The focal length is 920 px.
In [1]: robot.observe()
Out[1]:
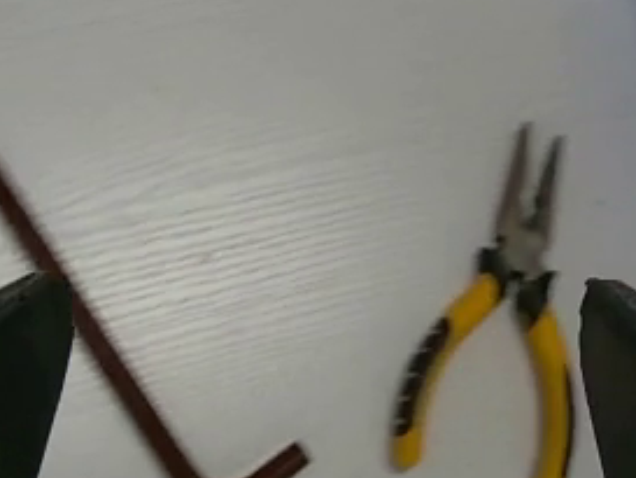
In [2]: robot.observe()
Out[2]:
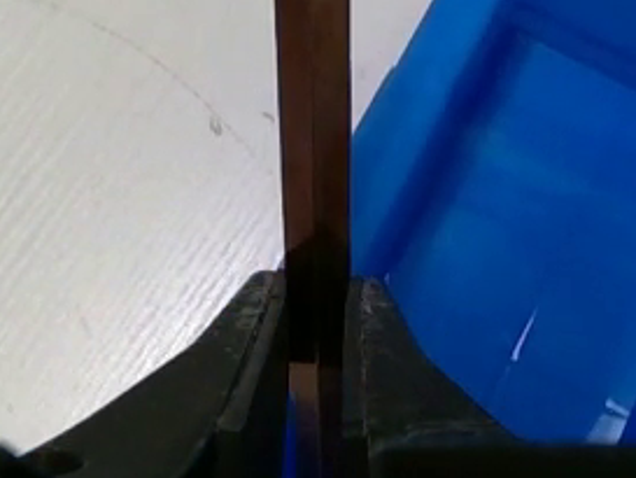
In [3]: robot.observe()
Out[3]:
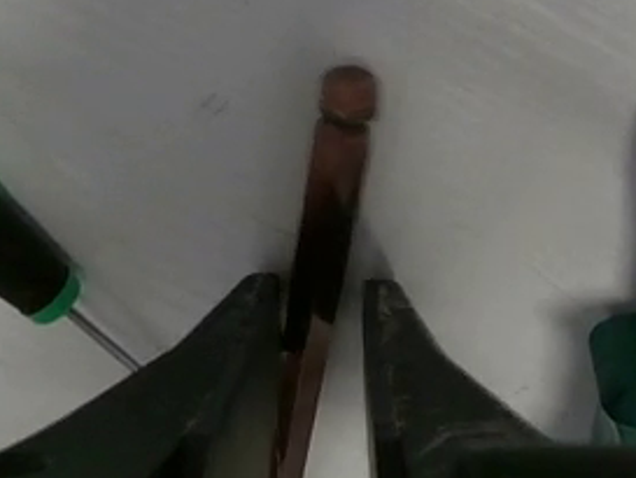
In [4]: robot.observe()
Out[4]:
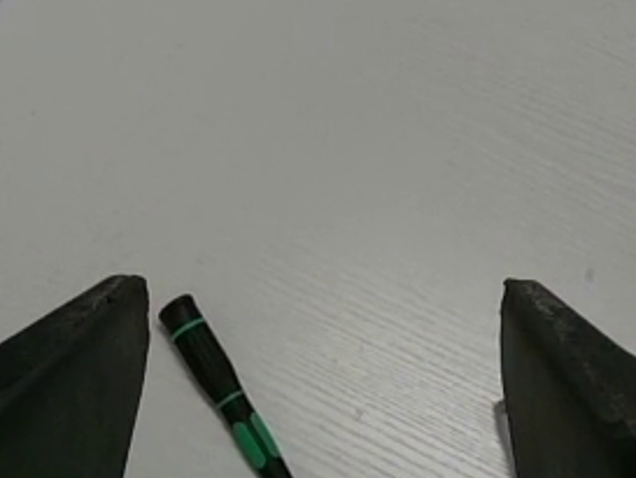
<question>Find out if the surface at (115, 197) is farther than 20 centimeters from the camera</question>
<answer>yep</answer>
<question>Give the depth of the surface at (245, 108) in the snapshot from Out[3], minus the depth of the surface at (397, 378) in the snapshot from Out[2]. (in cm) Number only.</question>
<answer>2.7</answer>
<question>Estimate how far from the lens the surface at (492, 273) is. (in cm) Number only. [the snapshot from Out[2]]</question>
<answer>25.2</answer>
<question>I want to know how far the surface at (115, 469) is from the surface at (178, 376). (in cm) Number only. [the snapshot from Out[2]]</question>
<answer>2.7</answer>
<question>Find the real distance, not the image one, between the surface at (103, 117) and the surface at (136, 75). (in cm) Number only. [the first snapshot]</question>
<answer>2.3</answer>
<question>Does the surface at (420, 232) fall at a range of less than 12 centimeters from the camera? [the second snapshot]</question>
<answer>nope</answer>
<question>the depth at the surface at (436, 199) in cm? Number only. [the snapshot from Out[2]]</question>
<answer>25.7</answer>
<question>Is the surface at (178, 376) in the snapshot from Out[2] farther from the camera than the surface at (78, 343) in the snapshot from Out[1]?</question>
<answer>nope</answer>
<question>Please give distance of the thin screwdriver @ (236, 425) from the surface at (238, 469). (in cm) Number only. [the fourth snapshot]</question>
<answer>1.9</answer>
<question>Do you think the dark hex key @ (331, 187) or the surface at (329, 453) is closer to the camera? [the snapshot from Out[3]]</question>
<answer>dark hex key @ (331, 187)</answer>
